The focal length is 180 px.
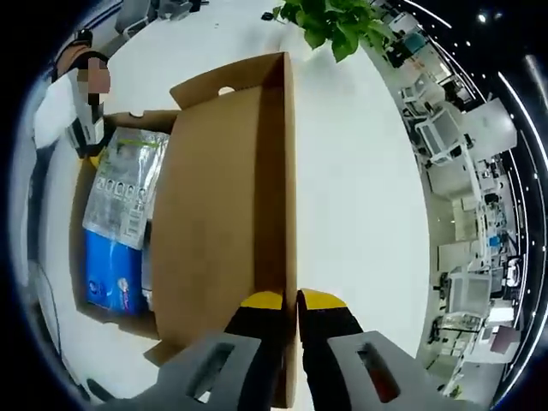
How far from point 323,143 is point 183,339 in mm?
424

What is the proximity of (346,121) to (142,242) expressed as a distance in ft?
1.704

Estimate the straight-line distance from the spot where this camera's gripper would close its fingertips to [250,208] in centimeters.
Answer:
6.9

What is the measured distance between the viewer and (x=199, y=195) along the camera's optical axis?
15.0cm

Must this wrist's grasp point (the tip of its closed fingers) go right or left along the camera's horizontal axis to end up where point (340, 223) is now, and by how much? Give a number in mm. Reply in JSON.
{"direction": "right", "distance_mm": 97}

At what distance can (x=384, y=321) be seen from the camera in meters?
0.358

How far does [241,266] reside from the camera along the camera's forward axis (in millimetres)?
130

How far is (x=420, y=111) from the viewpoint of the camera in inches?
65.39

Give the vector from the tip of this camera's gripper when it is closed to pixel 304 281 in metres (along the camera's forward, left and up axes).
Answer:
(0.174, -0.020, -0.074)

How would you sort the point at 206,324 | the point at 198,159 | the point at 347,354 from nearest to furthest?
1. the point at 347,354
2. the point at 206,324
3. the point at 198,159

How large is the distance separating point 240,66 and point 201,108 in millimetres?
70

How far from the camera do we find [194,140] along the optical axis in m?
0.168

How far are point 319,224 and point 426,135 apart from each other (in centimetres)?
220.1

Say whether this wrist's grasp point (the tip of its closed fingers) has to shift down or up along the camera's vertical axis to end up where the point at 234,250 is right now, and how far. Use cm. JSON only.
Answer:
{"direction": "up", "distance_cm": 2.3}

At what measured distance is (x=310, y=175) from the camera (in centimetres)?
35.2

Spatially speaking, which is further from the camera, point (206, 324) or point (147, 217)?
point (147, 217)

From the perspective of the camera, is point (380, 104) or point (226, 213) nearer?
point (226, 213)

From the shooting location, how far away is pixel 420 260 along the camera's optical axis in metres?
0.463

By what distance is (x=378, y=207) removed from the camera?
0.412 metres

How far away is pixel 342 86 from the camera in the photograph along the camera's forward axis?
486mm

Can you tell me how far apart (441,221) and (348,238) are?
2.934 meters

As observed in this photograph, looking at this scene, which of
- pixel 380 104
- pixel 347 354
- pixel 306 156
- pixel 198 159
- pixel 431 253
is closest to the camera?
pixel 347 354

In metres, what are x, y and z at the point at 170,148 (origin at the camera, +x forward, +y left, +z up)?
(0.171, 0.135, 0.070)

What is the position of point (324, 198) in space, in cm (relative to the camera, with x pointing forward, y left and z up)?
(35.4, -7.6, 2.0)

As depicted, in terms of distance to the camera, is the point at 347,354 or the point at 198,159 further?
the point at 198,159

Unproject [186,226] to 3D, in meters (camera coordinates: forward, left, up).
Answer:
(0.144, 0.090, -0.016)

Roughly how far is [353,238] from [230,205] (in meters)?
0.294
